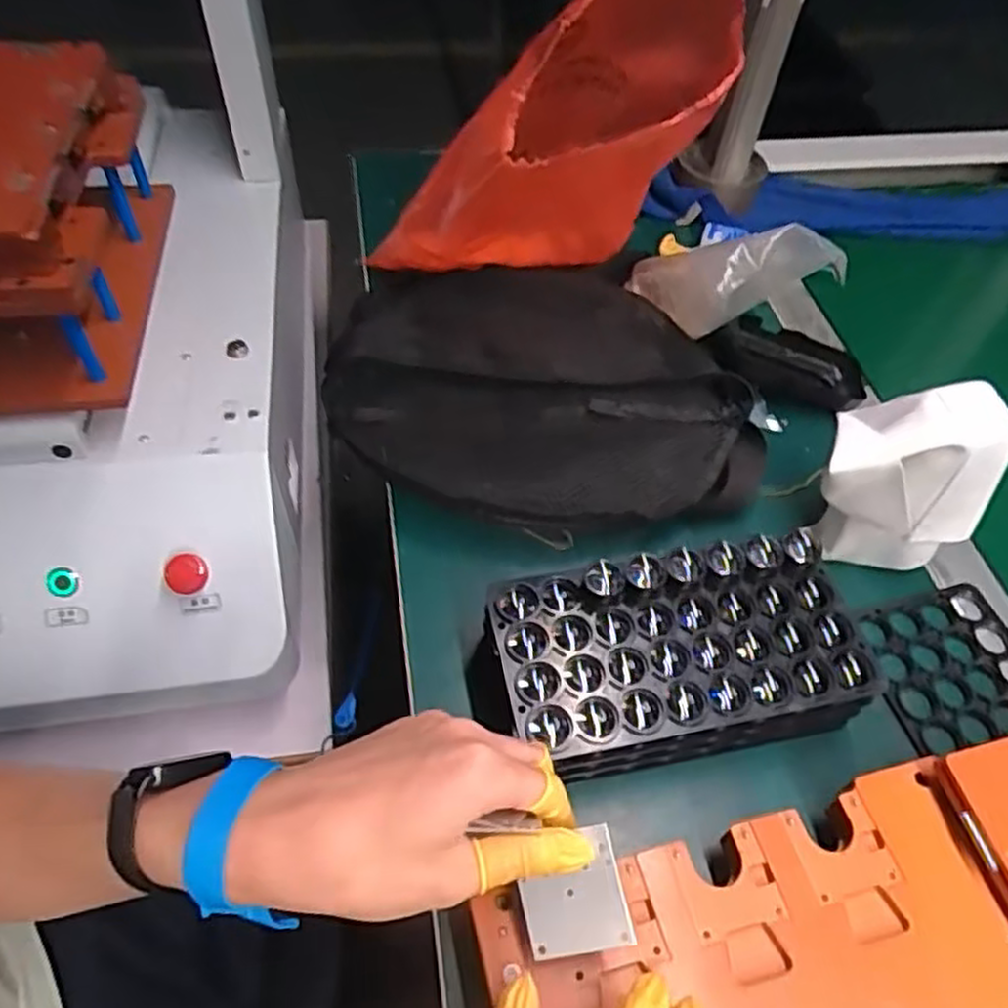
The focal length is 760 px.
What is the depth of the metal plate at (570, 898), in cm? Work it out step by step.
Edges: (580, 828), (608, 950)
True size: about 5.3 cm
Apparent size = sqrt((608 - 580)^2 + (950 - 828)^2) = 125 px
Distance = focal length * true size / apparent size = 760 * 5.3 / 125 = 32.2 cm
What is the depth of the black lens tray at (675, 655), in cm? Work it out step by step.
Edges: (469, 701), (855, 623)
True size: about 21.6 cm
Apparent size = sqrt((855 - 469)^2 + (701 - 623)^2) = 394 px
Distance = focal length * true size / apparent size = 760 * 21.6 / 394 = 41.7 cm
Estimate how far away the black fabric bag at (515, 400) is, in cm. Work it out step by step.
Edges: (322, 392), (752, 395)
True size: about 31.0 cm
Apparent size = sqrt((752 - 322)^2 + (395 - 392)^2) = 430 px
Distance = focal length * true size / apparent size = 760 * 31.0 / 430 = 54.8 cm
